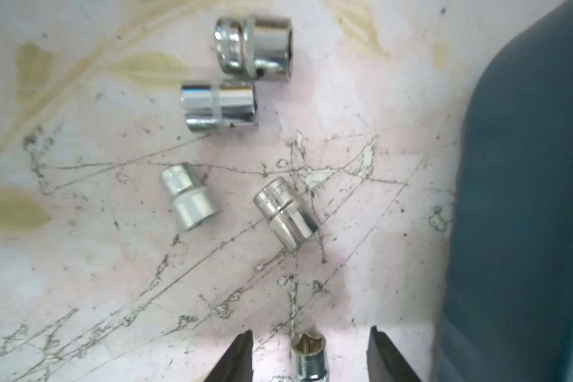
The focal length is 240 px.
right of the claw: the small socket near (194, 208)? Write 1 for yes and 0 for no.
0
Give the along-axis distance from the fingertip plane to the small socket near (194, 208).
Looks like 2.1 centimetres.
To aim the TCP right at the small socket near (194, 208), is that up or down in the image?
Looks like up.
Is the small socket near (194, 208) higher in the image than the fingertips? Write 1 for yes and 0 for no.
1.
